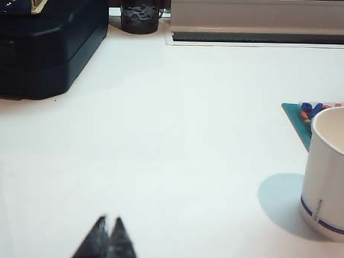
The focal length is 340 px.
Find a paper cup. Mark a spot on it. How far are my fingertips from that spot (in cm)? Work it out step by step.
Where the fingertips would meet: at (109, 231), depth ≈ 9.5 cm
Paper cup: at (342, 172), depth ≈ 23.0 cm
Forward = object depth - fingertip depth = 23.0 - 9.5 = 13.5 cm
Right of the fingertips ≈ 14.4 cm
Down from the fingertips ≈ 1.5 cm
Distance = √(forward² + right² + down²) = √(13.5² + 14.4² + 1.5²) = 19.8 cm
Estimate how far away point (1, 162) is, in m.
0.33
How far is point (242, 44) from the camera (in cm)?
61.4
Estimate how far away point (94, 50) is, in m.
0.55
